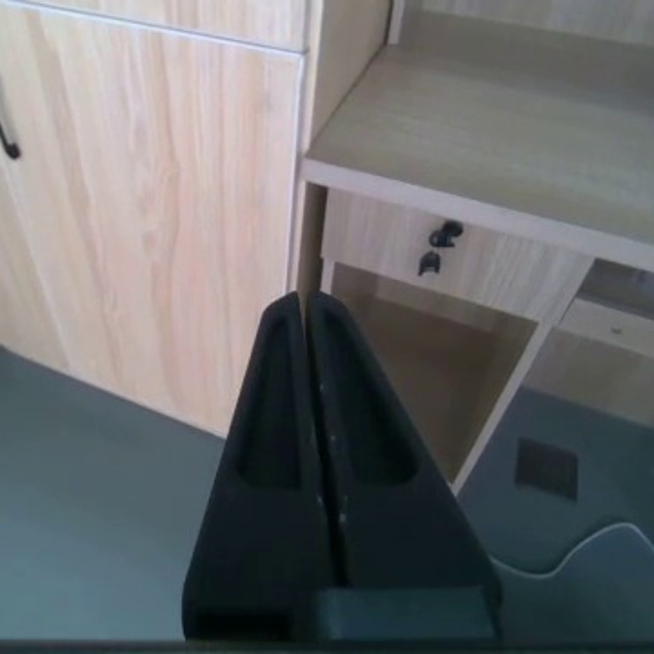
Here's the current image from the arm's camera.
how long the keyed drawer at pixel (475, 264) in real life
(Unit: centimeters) It's 27.2cm long.
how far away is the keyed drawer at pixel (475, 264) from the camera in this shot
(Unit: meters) Approximately 0.680m.
